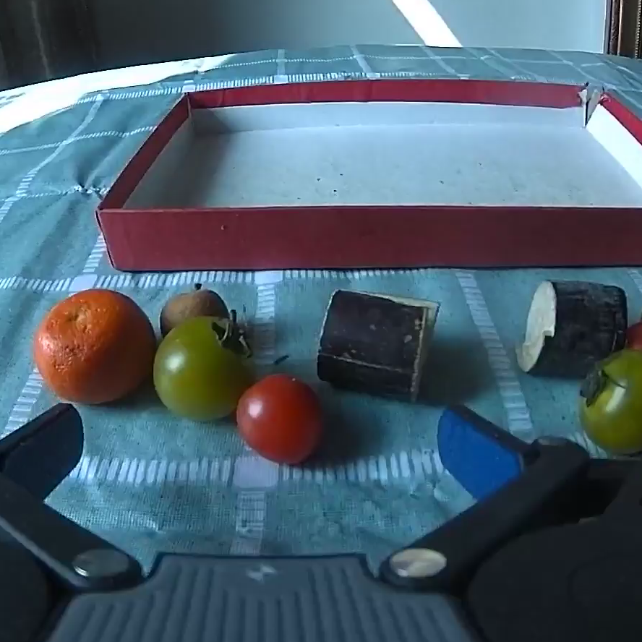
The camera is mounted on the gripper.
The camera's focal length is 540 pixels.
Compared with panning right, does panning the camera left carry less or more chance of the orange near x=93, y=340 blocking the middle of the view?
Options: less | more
more
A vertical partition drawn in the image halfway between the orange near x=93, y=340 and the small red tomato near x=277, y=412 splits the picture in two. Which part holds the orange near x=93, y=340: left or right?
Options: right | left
left
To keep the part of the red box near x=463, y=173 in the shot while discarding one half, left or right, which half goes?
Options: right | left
left
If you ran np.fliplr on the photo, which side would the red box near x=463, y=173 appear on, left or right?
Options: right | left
left
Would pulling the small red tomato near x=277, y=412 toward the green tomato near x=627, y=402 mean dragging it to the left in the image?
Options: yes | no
no
